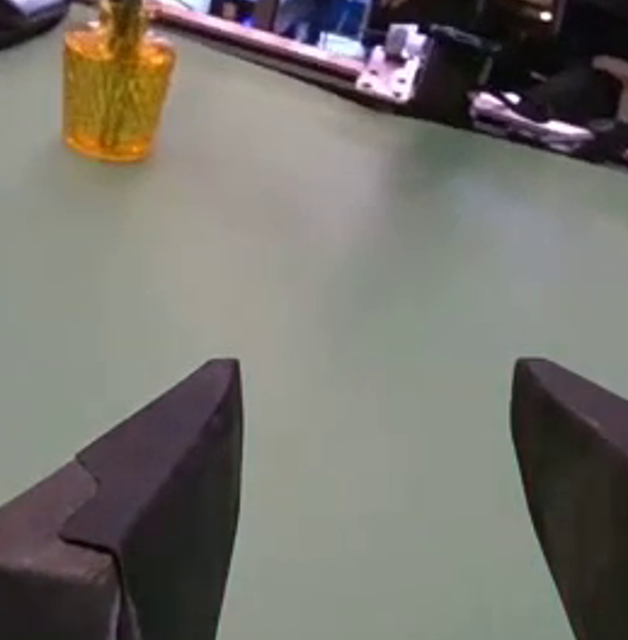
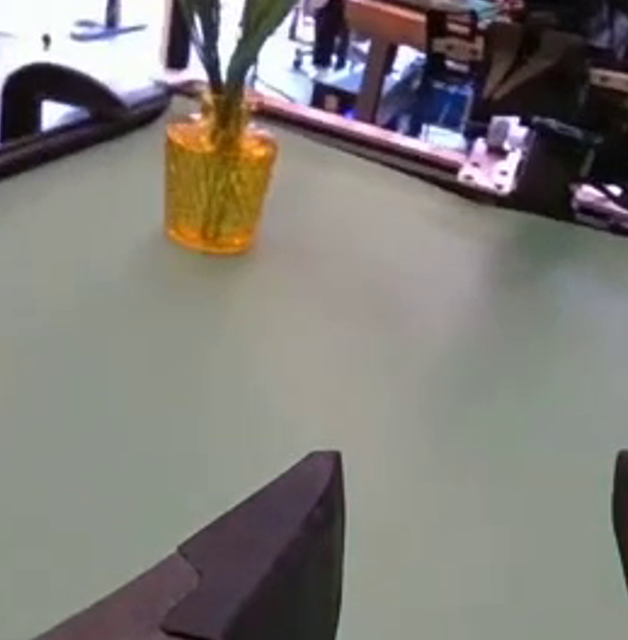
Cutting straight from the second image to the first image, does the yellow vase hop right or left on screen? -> Left
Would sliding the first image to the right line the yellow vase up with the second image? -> Yes
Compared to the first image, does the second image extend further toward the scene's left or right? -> Left
